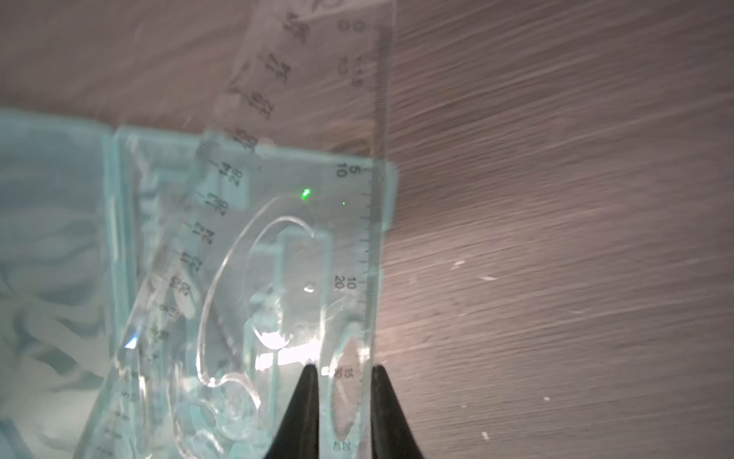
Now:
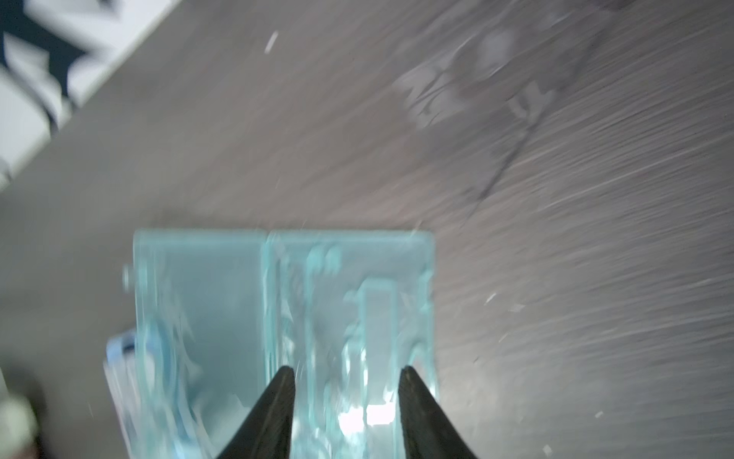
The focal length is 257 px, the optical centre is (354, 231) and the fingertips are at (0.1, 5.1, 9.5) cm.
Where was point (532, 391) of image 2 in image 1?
[482, 376]
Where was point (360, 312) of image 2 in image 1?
[276, 271]
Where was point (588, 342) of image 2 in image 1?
[555, 323]
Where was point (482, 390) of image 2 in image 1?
[426, 375]
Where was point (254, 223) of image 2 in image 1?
[88, 111]
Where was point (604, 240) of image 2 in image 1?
[610, 201]
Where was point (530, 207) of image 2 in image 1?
[535, 142]
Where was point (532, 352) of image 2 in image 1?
[492, 333]
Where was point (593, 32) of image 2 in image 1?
out of view
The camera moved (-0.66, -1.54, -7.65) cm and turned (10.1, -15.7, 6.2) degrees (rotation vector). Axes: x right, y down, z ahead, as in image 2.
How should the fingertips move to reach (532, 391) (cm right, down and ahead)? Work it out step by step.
Same point in image 1: (482, 376)
Lens distortion: small
Corrected for the turn = (482, 376) rotated by (-10.1, 15.7, -6.2) degrees = (643, 464)
Parallax in x = 643 − 532 = 111 px
Pixels from centre = 643 − 354 = 289 px
Depth = (focal length × move right − pixels from centre × move ahead) / parallax = (257 × (-0.66) − 289 × (-7.65)) / 111 = (-169.62 − (-2210.85)) / 111 = 2041.23 / 111 = 18.4 cm
Right of the camera ≈ 12.8 cm
Down from the camera ≈ 10.7 cm
Offset = (right, down, depth) − fingertips = (12.8, 10.7, 18.4) − (0.1, 5.1, 9.5) = (12.7, 5.6, 8.9) cm
Between the fingers? no
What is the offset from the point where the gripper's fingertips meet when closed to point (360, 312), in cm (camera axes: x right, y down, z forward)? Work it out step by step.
Same point in image 1: (276, 271)
Lens distortion: small
Corrected for the turn = (276, 271) rotated by (-10.1, 15.7, -6.2) degrees = (354, 321)
Parallax in y = 321 − 312 = 9 px, too small to triangulate
Depth by eye ≈ 23.1 cm
Right of the camera ≈ 0.5 cm
Down from the camera ≈ 6.8 cm
Offset = (right, down, depth) − fingertips = (0.5, 6.8, 23.1) − (0.1, 5.1, 9.5) = (0.4, 1.7, 13.6) cm
Between the fingers? no
